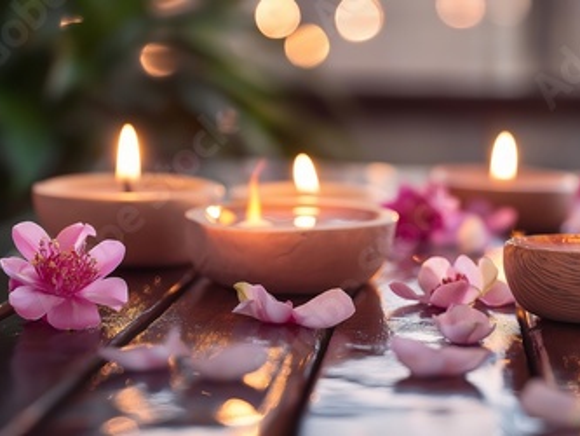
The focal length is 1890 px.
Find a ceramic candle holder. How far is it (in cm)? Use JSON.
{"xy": [291, 245], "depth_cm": 82.6}
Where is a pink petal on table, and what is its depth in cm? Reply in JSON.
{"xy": [438, 358], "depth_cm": 68.6}
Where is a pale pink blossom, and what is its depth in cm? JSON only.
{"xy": [63, 276], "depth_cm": 77.5}
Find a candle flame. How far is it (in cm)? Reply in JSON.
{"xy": [255, 199], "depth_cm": 86.8}
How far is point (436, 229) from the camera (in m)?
1.002
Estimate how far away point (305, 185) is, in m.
1.009
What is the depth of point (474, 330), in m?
0.732
